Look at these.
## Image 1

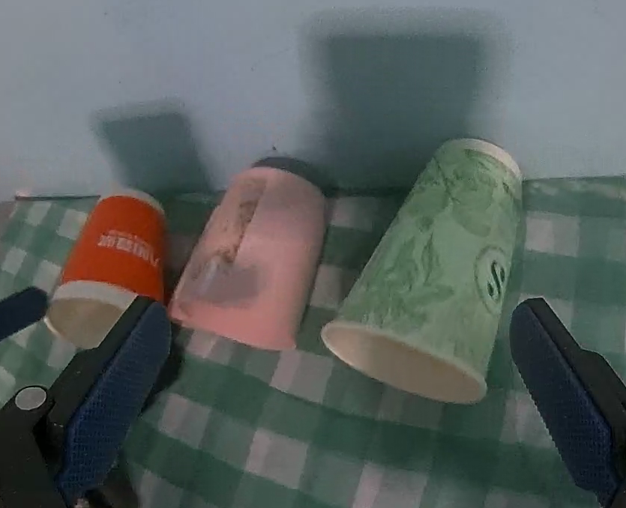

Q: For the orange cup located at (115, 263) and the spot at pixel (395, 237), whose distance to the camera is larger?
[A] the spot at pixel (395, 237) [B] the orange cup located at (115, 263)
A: [B] the orange cup located at (115, 263)
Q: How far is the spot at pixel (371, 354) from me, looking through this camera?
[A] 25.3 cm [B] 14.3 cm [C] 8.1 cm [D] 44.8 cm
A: [A] 25.3 cm
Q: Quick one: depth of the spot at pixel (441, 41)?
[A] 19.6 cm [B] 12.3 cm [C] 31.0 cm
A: [A] 19.6 cm
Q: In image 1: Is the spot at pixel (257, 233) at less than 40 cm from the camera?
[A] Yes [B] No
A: [A] Yes
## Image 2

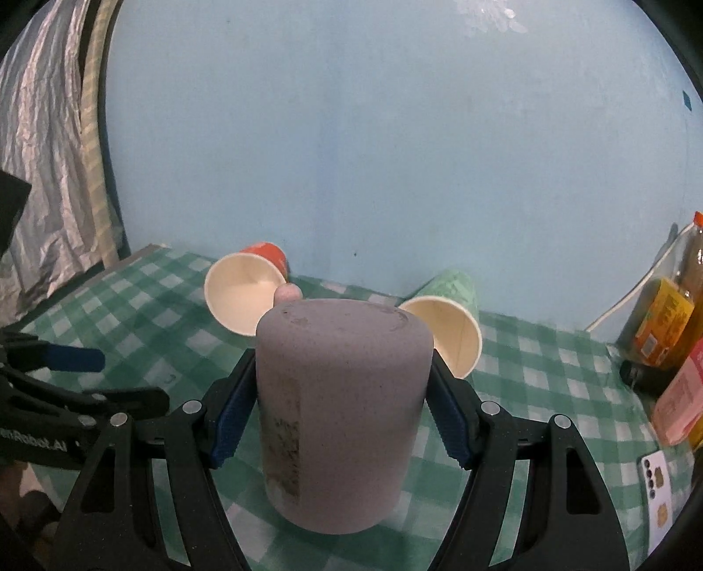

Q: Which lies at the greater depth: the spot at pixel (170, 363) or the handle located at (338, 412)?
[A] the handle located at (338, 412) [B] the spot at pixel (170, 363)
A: [B] the spot at pixel (170, 363)
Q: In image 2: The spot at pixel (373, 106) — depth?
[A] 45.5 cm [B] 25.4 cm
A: [B] 25.4 cm
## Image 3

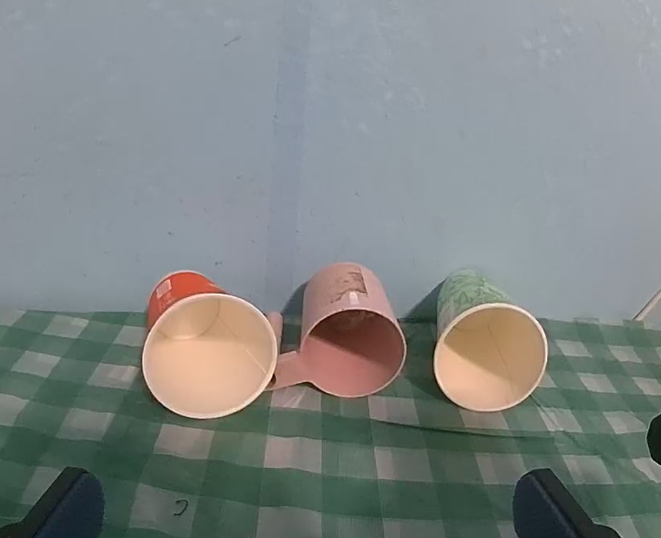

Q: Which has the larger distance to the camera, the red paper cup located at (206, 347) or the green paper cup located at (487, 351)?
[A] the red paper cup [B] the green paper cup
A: [B] the green paper cup
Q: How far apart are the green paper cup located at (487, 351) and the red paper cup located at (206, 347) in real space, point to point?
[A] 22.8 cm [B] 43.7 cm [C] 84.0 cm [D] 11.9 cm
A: [A] 22.8 cm
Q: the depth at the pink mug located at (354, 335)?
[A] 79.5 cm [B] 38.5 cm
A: [B] 38.5 cm
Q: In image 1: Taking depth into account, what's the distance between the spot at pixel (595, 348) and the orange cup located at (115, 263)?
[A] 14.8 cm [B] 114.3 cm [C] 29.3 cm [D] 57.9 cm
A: [C] 29.3 cm
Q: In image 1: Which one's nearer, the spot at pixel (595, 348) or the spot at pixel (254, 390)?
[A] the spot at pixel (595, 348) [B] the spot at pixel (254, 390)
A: [A] the spot at pixel (595, 348)
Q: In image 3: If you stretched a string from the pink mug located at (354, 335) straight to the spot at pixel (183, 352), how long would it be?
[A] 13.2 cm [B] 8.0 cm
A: [A] 13.2 cm
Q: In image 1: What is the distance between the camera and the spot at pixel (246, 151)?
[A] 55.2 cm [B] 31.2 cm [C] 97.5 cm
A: [B] 31.2 cm
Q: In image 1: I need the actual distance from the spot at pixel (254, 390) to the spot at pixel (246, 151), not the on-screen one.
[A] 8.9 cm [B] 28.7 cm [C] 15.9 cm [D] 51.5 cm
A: [C] 15.9 cm
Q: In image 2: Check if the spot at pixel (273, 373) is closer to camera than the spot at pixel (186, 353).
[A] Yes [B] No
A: [A] Yes
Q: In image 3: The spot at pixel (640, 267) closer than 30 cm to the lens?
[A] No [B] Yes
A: [A] No
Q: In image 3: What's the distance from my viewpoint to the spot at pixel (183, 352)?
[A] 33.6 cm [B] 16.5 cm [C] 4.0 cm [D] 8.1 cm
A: [A] 33.6 cm
